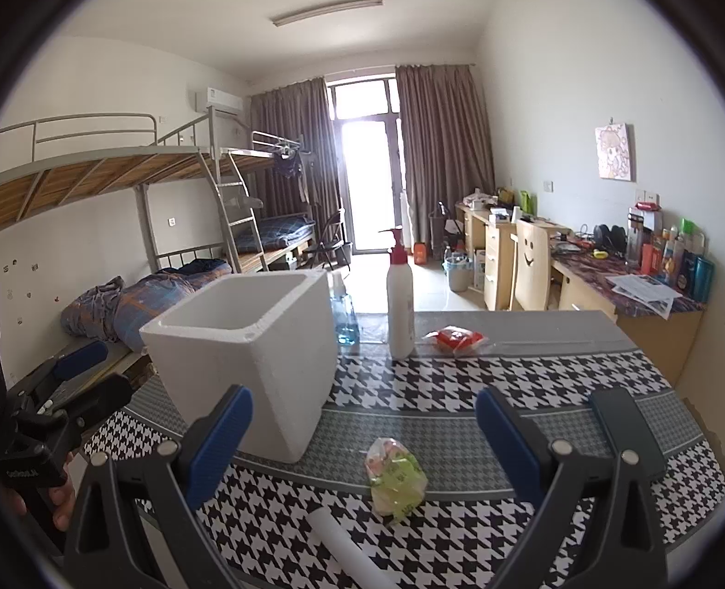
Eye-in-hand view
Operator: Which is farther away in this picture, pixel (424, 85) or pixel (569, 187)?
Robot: pixel (424, 85)
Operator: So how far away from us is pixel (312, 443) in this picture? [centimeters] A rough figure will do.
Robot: 29 centimetres
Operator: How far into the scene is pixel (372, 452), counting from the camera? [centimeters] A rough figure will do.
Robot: 25 centimetres
